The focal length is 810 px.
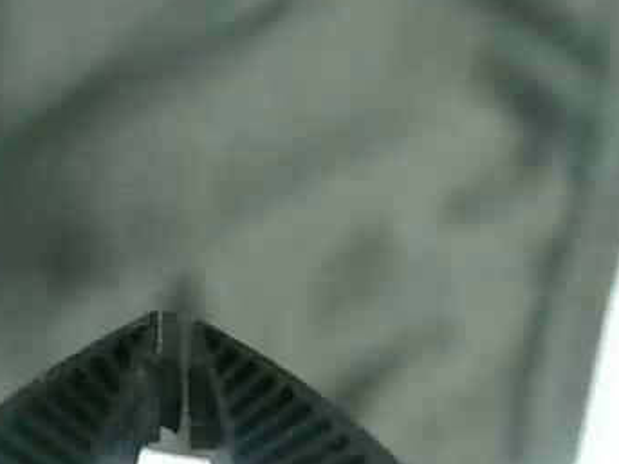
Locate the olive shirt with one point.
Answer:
(260, 116)

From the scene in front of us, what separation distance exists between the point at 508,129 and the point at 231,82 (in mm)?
86

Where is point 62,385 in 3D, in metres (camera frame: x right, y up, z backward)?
(-0.034, -0.021, -0.110)

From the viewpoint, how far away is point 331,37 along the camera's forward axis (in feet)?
0.717

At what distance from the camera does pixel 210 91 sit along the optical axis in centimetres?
20.5

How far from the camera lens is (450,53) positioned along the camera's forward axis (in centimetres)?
23.7

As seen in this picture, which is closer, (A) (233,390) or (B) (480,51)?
(A) (233,390)

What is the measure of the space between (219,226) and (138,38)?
5.1 centimetres

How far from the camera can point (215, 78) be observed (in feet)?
0.674

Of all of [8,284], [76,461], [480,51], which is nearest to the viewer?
[76,461]

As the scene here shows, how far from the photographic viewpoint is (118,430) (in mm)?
104

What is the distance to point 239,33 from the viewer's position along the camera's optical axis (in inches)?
8.17

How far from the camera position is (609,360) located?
0.945 feet

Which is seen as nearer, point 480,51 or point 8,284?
point 8,284

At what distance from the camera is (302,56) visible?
215mm

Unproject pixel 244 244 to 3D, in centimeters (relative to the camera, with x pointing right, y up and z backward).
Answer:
(-1.7, -0.3, -20.9)

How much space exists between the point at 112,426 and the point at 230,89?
0.396 feet
